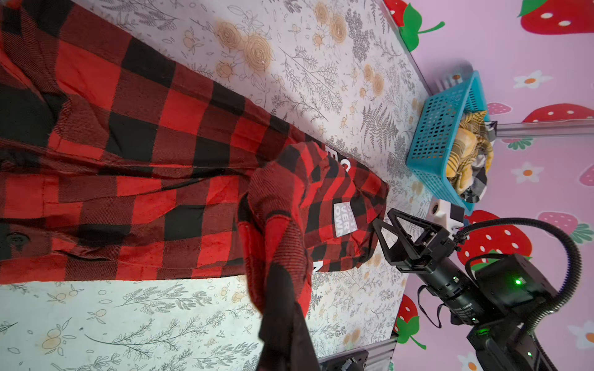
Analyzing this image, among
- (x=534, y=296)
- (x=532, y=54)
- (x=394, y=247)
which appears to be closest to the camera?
(x=534, y=296)

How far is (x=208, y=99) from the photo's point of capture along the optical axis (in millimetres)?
235

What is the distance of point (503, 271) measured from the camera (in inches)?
10.50

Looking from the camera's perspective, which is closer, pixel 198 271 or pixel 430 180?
pixel 198 271

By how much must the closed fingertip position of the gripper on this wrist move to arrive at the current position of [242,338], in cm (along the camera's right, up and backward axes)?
(-7.7, -17.4, -25.1)

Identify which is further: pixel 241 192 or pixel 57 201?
pixel 241 192

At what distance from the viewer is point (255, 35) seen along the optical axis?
0.28 m

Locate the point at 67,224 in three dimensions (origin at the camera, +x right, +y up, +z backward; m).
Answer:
(-0.203, -0.026, -0.190)

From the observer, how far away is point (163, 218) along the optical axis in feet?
0.76

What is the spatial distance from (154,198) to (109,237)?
0.05 m

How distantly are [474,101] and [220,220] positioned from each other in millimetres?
687

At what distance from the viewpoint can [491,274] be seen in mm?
277

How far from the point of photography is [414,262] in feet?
1.03

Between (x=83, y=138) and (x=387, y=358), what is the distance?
3.034 feet

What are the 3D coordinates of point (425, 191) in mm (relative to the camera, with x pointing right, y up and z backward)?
(441, 6, -669)

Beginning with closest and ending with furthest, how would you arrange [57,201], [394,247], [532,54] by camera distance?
[57,201] → [394,247] → [532,54]

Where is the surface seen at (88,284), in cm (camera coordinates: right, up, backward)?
(-21.3, -8.9, -21.9)

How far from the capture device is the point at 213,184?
0.26 metres

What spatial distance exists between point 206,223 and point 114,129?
0.417 feet

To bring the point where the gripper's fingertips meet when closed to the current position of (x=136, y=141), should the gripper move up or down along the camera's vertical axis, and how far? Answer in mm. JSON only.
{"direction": "up", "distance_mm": 101}

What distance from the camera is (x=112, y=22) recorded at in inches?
7.86

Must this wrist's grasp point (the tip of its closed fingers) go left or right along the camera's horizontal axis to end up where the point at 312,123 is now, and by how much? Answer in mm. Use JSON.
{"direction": "right", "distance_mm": 40}

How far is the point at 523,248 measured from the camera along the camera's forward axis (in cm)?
55.8

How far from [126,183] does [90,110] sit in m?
0.07

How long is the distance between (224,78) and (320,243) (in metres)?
0.28

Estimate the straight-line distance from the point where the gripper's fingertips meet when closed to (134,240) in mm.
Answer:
208

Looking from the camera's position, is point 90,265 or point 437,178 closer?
point 90,265
